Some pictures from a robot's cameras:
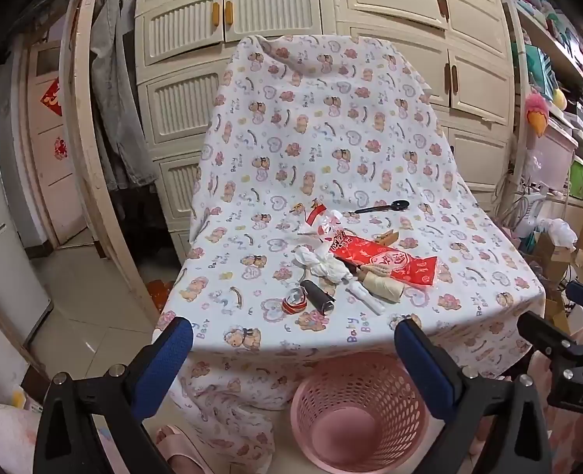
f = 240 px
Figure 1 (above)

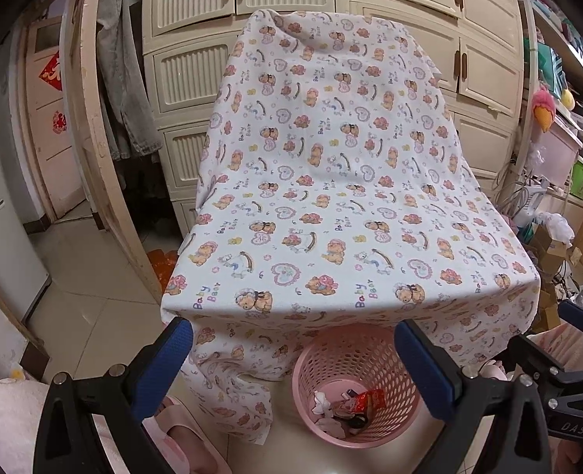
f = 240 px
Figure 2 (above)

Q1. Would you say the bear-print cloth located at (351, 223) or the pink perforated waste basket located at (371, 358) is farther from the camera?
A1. pink perforated waste basket

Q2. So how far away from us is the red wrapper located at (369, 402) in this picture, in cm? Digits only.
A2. 45.4

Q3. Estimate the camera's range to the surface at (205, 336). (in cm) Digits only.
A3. 30.0

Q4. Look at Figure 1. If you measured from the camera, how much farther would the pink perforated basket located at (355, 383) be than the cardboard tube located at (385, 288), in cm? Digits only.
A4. 18.8

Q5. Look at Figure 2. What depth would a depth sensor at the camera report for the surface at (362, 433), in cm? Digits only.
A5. 37.3

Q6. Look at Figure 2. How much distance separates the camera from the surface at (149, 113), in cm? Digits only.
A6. 48.5

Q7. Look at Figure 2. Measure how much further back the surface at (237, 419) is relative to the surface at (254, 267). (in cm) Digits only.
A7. 4.5

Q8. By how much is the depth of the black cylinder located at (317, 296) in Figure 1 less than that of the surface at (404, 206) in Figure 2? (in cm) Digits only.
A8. 13.6

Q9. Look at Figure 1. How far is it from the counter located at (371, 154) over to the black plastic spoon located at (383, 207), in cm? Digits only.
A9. 11.4

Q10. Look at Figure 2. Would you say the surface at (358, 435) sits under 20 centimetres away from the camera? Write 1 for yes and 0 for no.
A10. 0

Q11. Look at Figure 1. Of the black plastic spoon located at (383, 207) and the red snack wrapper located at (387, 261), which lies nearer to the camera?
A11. red snack wrapper

